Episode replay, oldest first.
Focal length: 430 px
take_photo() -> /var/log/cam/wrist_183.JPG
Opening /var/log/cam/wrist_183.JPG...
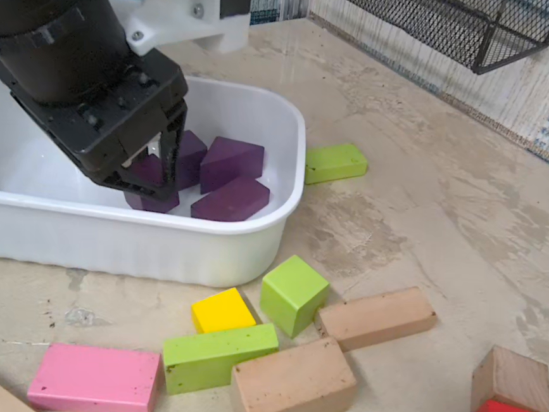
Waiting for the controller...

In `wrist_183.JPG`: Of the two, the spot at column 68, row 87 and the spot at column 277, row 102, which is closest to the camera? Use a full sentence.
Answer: Of the two, the spot at column 68, row 87 and the spot at column 277, row 102, the one nearest the camera is the spot at column 68, row 87.
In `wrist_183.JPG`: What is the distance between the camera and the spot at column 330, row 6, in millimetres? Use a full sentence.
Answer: The estimated depth of the spot at column 330, row 6 from the camera is 698 mm.
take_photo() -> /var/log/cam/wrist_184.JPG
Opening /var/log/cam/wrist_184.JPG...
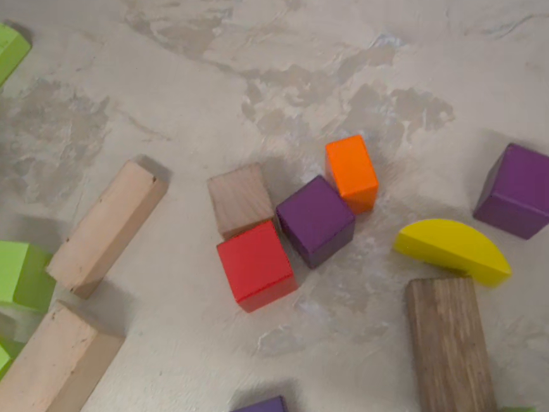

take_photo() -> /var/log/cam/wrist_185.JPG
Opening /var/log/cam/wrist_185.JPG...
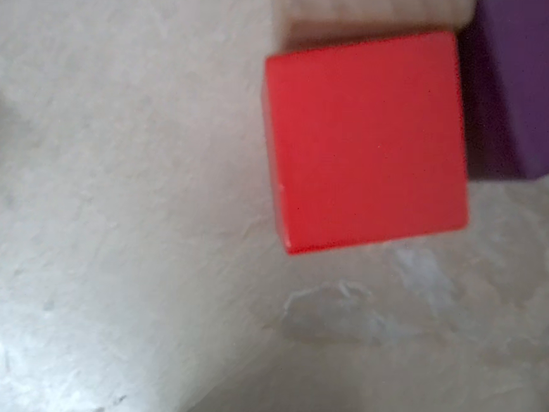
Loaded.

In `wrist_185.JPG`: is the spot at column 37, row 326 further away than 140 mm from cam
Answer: No
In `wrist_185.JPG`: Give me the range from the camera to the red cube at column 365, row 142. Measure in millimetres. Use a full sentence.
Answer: The depth of the red cube at column 365, row 142 is 69 mm.
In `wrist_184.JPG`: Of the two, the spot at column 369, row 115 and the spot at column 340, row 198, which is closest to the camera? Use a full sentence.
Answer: For the spot at column 369, row 115 versus the spot at column 340, row 198, closer to the camera is the spot at column 340, row 198.
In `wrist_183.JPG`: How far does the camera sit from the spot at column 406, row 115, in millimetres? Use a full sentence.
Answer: The range from the camera to the spot at column 406, row 115 is 497 mm.
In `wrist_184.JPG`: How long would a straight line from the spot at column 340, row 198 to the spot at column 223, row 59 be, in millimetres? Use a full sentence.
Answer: The actual distance between the spot at column 340, row 198 and the spot at column 223, row 59 is close to 136 mm.
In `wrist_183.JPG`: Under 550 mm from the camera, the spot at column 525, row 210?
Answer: Yes
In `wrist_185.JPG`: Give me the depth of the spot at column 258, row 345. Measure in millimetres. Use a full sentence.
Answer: Looking through the camera, the spot at column 258, row 345 is about 99 mm away.
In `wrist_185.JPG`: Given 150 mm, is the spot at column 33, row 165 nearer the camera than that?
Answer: Yes
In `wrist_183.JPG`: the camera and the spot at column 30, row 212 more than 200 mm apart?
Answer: Yes
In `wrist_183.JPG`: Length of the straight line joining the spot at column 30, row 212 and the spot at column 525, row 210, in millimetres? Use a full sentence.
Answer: In the real scene, the spot at column 30, row 212 and the spot at column 525, row 210 are separated by 396 mm, point to point.
